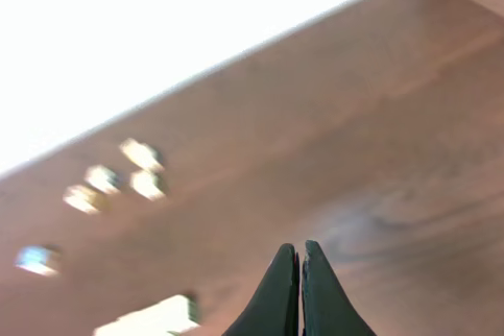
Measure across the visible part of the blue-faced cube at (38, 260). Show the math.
Actual span ≈ 4.2 cm
Endpoints: (35, 273), (42, 247)
Span in the image = √((42 - 35)² + (273 - 247)²) = 27 px
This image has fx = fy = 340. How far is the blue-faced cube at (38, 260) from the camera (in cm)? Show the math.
Depth = focal length · actual span / span in the image = 340 · 4.2 / 27 = 52.9 cm
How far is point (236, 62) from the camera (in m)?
0.792
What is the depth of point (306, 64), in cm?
70.9
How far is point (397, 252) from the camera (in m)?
0.420
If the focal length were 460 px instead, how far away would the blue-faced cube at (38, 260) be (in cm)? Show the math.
Depth = focal length · actual span / span in the image = 460 · 4.2 / 27 = 71.6 cm
